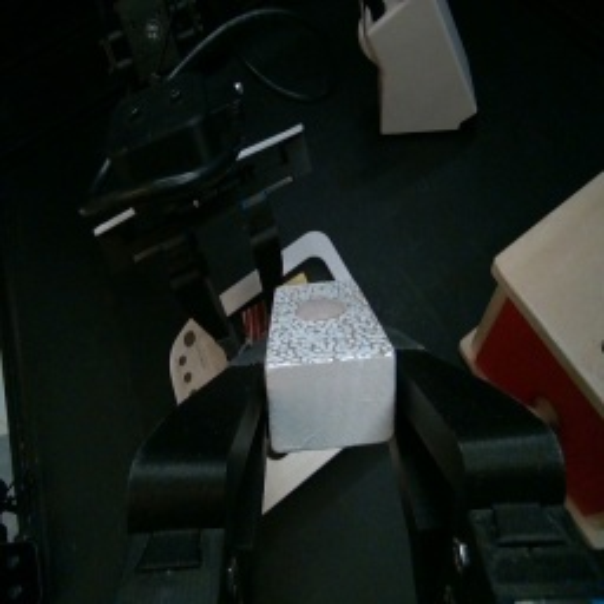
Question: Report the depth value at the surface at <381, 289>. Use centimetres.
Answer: 38.6 cm.

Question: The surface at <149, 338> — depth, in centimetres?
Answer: 41.5 cm.

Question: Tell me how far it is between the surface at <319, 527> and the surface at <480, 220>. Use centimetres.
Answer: 29.1 cm.

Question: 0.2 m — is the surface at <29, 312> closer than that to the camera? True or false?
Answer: False.

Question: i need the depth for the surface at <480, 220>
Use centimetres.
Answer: 40.3 cm.

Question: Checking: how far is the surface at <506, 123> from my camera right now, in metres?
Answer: 0.459 m.

